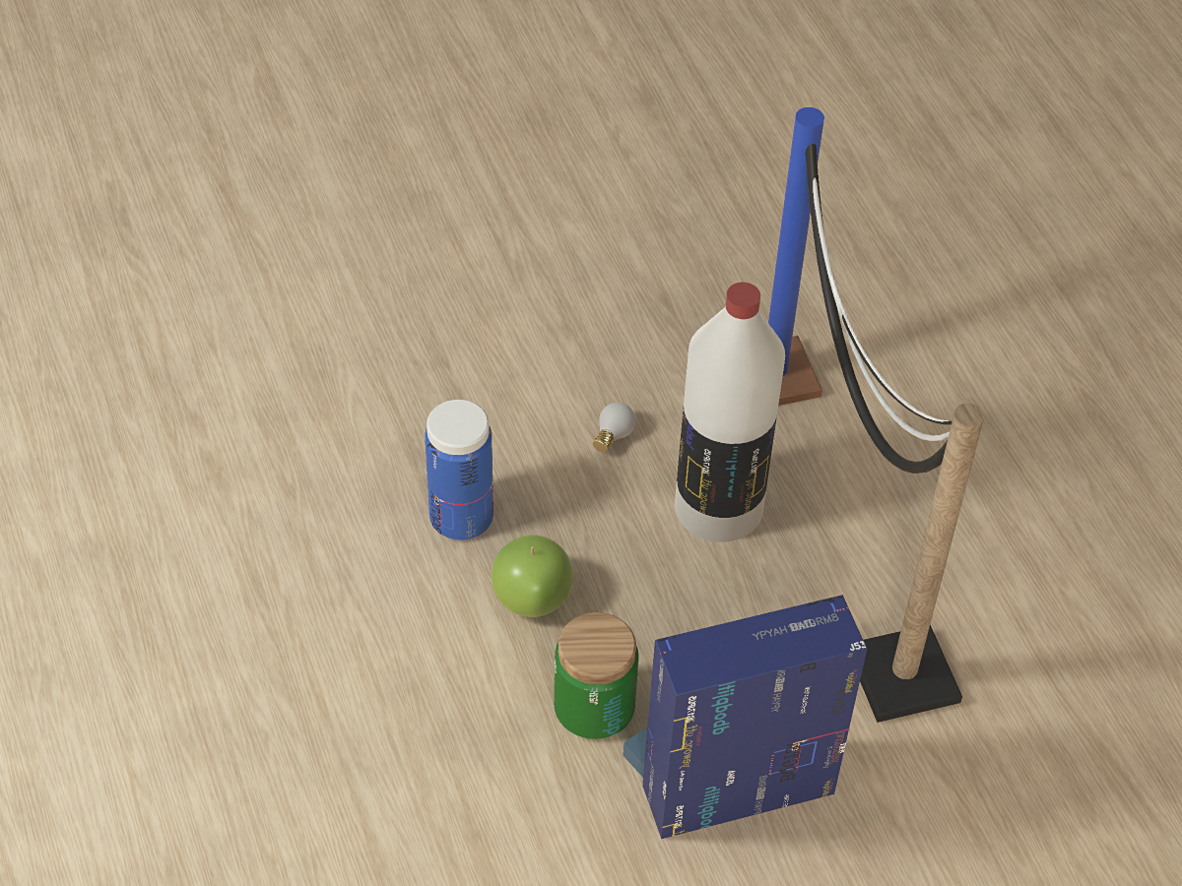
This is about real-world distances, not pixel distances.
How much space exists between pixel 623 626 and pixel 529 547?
0.475ft

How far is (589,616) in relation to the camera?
6.387ft

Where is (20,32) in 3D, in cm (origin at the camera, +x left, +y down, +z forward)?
(67.3, -48.4, 257.0)

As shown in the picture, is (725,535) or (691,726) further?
(725,535)

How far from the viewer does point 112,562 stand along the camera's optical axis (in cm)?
210.1

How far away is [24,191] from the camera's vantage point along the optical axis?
94.82 inches

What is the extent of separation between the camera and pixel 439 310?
2.314m

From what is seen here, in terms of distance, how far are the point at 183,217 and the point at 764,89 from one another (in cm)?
68.7

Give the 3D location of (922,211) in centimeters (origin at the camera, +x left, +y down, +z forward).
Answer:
(-36.8, -25.8, 242.3)

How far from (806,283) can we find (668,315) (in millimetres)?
158

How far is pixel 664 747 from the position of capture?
1.831m

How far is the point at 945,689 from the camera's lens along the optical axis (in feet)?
6.616

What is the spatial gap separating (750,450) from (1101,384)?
18.16 inches

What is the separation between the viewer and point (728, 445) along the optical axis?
6.609 feet

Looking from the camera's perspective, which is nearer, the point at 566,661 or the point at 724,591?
the point at 566,661

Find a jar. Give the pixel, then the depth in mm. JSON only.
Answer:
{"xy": [459, 470], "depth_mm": 2034}

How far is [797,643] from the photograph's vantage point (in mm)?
1775

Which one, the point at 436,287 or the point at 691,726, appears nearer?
the point at 691,726
